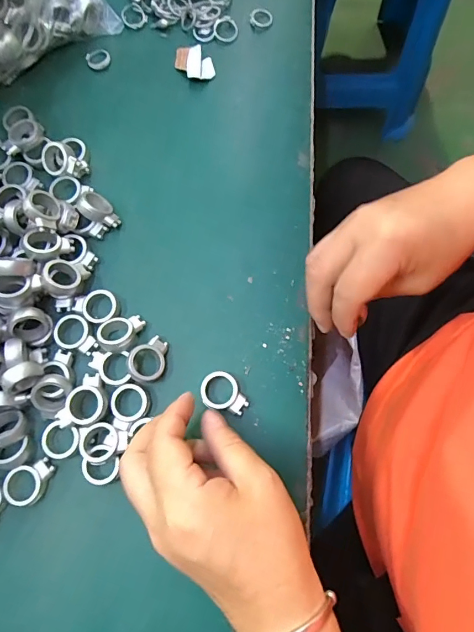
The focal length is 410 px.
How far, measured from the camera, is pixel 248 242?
12.73 inches

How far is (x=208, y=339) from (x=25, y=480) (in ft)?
0.52

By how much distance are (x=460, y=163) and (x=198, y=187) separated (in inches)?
7.60

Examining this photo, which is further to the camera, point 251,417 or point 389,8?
point 389,8

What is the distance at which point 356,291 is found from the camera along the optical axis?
24.6 cm

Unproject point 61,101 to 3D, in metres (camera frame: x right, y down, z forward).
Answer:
(-0.154, -0.188, 0.361)

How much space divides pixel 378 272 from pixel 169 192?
0.614ft

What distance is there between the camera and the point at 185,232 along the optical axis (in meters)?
0.33

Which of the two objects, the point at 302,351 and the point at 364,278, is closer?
the point at 364,278

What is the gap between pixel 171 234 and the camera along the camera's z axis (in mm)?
331

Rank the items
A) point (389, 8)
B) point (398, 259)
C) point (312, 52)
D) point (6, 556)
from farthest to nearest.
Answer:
point (389, 8) → point (312, 52) → point (6, 556) → point (398, 259)

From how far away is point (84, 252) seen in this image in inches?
12.49

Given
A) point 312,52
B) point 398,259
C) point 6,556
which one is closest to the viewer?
point 398,259

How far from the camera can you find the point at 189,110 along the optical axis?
356 millimetres

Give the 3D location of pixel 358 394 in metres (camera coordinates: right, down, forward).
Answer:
(0.149, 0.096, 0.508)

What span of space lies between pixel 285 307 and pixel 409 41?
2.877 ft

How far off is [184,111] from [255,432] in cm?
27.4

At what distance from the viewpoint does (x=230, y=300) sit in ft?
1.01

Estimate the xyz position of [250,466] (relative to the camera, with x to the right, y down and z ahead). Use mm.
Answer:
(7, 81, 221)

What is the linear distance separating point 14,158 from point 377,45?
138.0 cm

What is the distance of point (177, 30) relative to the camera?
376mm

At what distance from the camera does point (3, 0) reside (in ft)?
1.01

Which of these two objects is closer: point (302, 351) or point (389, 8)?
point (302, 351)
